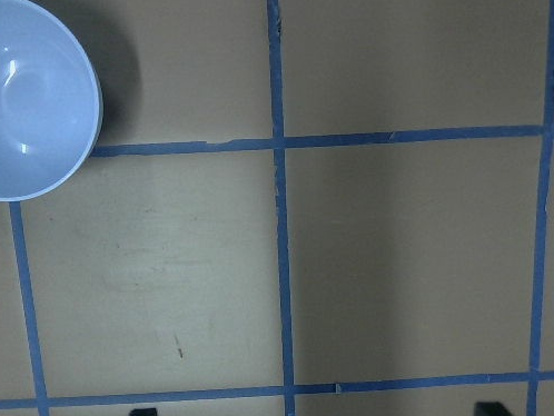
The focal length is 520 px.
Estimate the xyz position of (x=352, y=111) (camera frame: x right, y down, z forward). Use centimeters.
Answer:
(6.6, -8.5, 45.9)

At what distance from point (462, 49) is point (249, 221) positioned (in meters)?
0.238

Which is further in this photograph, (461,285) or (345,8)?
(461,285)

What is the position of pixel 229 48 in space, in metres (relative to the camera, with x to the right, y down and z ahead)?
(-0.041, -0.137, 0.449)

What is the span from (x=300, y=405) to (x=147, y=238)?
0.221m

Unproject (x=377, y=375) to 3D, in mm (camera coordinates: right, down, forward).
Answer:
(98, 163, 497)

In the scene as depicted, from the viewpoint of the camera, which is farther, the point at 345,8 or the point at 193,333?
the point at 193,333

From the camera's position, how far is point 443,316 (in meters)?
0.489

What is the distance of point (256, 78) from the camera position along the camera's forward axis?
17.84 inches

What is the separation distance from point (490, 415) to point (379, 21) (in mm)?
382

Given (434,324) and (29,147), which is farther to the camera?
(434,324)

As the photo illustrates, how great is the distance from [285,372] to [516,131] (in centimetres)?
30.7

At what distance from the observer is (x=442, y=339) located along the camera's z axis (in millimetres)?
493

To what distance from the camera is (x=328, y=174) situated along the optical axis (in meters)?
0.467

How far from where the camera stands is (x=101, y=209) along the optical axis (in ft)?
1.530

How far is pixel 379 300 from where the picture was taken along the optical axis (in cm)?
48.6

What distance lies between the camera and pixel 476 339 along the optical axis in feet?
1.619

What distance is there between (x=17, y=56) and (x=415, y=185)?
35.7 centimetres

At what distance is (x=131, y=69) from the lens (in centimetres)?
44.9

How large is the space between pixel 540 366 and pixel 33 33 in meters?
0.540

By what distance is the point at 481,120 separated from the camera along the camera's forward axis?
46.3cm
